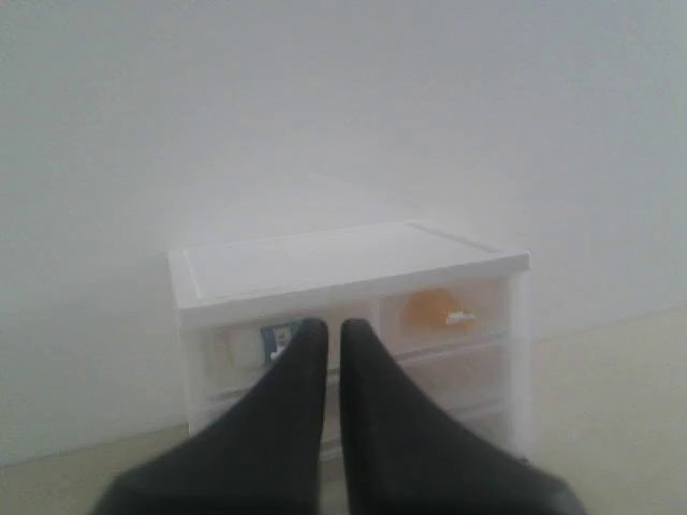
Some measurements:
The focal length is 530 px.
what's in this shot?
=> A white drawer unit with see-through fronts standing against a plain wall, with dark gripper fingers in the foreground.
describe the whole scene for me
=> A white plastic drawer unit sits on a beige surface in front of a bare, pale wall. Its translucent drawer fronts show an orange item at the upper right and a pale item with a dark bluish patch at the upper left. Two dark, blurry gripper fingers come up from the bottom and cover part of the drawers.
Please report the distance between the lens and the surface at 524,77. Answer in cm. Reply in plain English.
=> Maybe 76.1 centimeters.
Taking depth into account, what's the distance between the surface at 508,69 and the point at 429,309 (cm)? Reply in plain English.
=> About 41.2 centimeters apart.
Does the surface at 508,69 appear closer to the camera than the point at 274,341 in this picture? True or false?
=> false
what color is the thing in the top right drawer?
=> Mostly orange
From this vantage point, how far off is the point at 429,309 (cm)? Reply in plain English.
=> It's 51.8 centimeters away.
